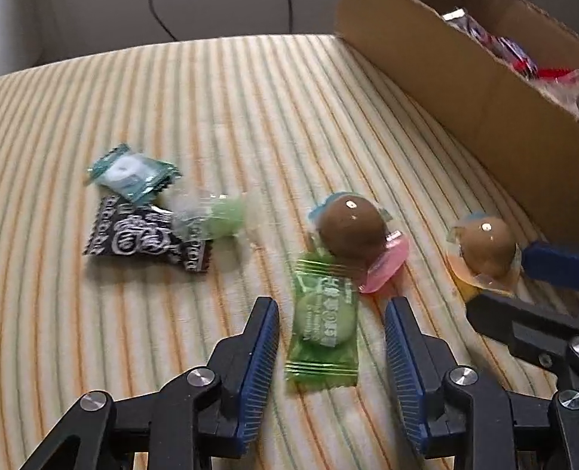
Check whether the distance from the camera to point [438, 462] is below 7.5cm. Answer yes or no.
No
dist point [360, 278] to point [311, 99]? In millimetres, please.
~115mm
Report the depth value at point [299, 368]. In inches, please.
~4.6in
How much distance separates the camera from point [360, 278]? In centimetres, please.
~13.6cm
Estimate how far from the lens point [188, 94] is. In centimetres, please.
~19.2cm
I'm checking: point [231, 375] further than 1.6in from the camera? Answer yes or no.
Yes
